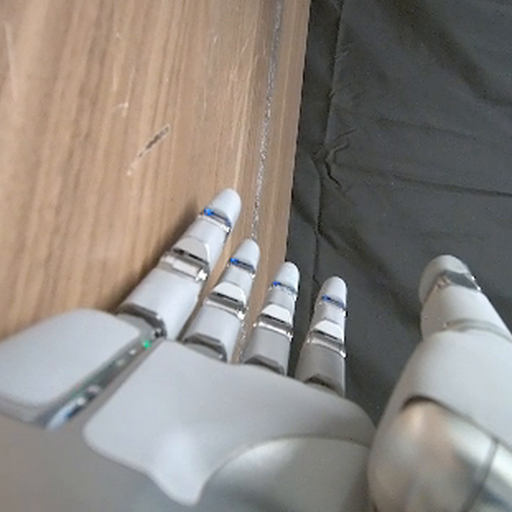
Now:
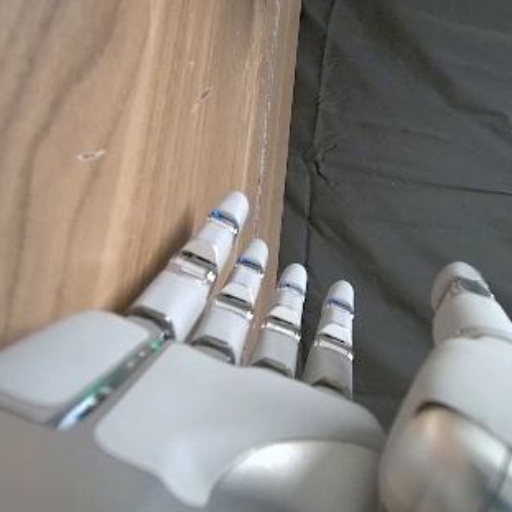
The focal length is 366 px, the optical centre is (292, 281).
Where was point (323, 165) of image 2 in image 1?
[335, 167]
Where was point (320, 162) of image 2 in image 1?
[331, 163]
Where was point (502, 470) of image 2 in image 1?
moved
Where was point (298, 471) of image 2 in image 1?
moved
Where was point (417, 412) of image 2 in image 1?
on the gripper
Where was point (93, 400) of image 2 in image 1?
moved
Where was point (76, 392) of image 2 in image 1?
moved
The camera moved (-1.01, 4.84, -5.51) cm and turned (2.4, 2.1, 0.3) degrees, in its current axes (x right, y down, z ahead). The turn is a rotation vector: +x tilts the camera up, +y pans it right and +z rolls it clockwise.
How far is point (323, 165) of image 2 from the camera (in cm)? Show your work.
In image 1: (335, 167)
Lens distortion: small, but non-square pixels can throw off triangulation
Depth by eye ≈ 72.3 cm
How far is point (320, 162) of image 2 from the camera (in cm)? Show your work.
In image 1: (331, 163)
Lens distortion: small, but non-square pixels can throw off triangulation
Depth by eye ≈ 72.5 cm
